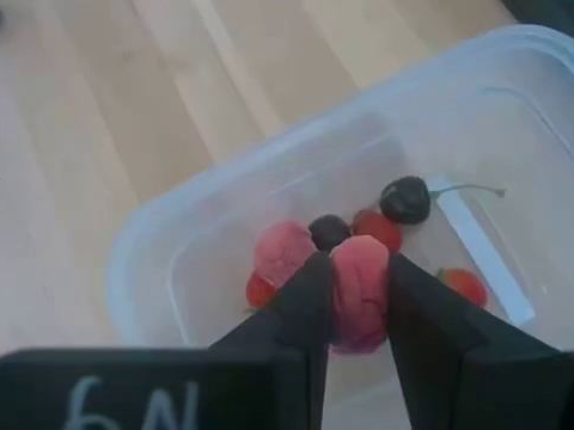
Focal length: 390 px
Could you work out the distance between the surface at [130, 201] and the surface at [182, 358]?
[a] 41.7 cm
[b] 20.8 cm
b
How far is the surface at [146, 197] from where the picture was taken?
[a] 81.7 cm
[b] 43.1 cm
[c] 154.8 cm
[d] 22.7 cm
d
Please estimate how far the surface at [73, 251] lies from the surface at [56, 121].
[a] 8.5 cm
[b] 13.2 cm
a
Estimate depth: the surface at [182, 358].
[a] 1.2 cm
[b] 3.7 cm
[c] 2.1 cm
b
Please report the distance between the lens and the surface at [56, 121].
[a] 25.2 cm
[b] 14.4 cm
a
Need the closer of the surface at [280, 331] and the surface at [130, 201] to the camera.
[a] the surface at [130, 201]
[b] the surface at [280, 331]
b
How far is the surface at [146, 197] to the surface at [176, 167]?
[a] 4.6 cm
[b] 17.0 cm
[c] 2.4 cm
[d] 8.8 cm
c
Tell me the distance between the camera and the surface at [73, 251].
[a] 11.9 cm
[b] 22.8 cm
b
